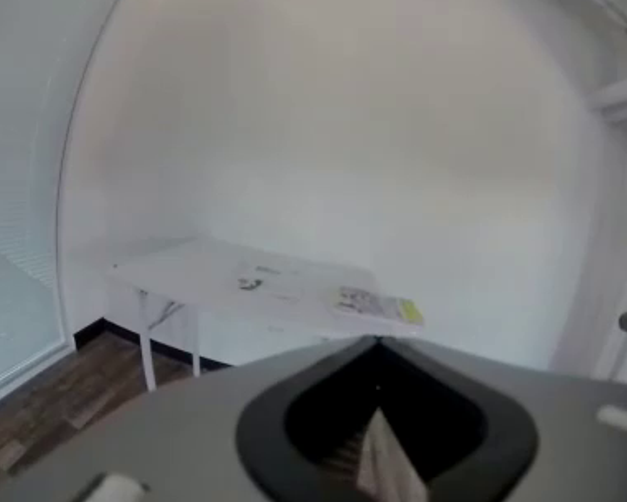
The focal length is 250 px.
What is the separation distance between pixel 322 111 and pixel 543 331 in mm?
1595

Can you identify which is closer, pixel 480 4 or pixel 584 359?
pixel 480 4

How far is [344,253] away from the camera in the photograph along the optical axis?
3.415ft

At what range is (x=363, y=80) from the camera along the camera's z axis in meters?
0.896

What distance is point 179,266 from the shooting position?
74.5cm

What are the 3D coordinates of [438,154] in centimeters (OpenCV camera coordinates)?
(51.7, -40.8, 90.9)

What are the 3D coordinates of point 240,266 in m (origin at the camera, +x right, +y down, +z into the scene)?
(-0.245, 0.054, 0.846)

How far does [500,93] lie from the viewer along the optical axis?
0.804m

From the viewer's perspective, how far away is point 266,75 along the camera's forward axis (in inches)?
37.28

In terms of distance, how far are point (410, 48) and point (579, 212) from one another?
48.28 inches

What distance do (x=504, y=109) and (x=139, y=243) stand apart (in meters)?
1.859

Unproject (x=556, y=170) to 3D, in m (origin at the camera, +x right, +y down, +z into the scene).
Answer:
(1.185, -0.378, 0.821)

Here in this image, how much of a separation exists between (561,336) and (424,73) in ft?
5.293

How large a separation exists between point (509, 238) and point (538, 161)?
16.72 inches

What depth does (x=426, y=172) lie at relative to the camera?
0.931m

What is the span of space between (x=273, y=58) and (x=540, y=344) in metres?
1.996

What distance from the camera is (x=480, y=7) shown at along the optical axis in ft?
2.356

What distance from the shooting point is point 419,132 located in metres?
0.904

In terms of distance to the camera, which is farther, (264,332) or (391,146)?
(264,332)

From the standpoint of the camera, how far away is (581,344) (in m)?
0.955
